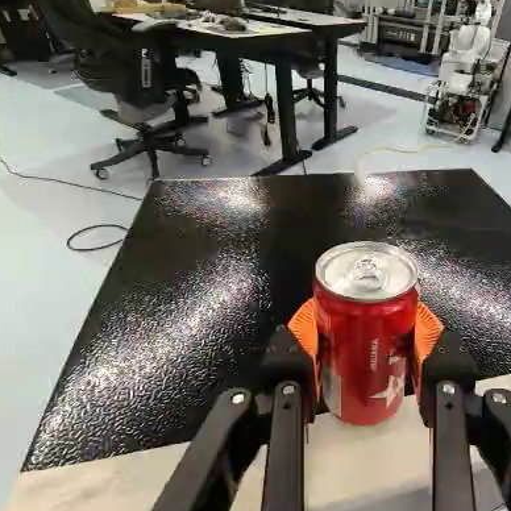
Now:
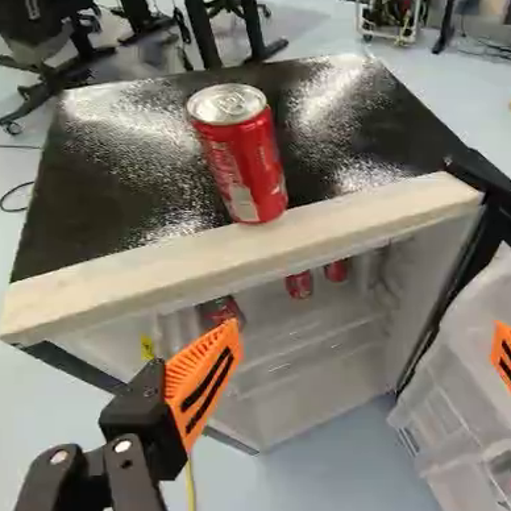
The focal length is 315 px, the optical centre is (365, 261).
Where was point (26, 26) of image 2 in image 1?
[137, 93]
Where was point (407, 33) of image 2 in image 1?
[469, 132]
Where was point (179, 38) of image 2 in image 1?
[264, 117]
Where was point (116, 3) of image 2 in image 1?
[217, 81]
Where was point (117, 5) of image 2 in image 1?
[217, 83]
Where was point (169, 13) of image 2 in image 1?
[259, 96]
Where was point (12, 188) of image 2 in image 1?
[85, 228]
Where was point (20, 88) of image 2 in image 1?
[117, 140]
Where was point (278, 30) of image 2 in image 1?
[350, 119]
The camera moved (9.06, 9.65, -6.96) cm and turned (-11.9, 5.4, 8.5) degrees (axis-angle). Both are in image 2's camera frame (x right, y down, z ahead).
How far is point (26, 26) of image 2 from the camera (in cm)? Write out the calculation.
In image 1: (137, 93)
Lens distortion: too large to triangulate
Estimated depth ≈ 131.1 cm
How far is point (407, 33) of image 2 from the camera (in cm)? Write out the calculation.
In image 1: (469, 132)
Lens distortion: small
With the camera's turn undone = (469, 132) rotated by (11.9, -5.4, -8.5) degrees = (420, 38)
Parallax in x = 420 - 407 = 13 px
Pixels from centre = 420 - 365 = 55 px
Depth = (focal length · move right - pixels from centre · move ahead) / parallax = (315 · 9.06 - 55 · (-6.96)) / 13 = (2853.9 - (-382.8)) / 13 = 3236.7 / 13 = 249.0 cm
